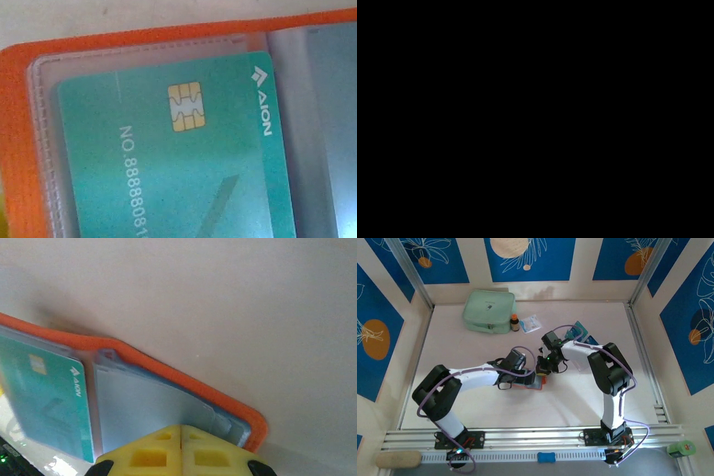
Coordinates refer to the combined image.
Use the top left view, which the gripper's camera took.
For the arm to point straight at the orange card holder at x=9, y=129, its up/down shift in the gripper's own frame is 0.030 meters up.
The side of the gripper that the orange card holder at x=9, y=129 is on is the left.
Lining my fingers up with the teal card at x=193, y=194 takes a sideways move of 0.006 meters to the left.
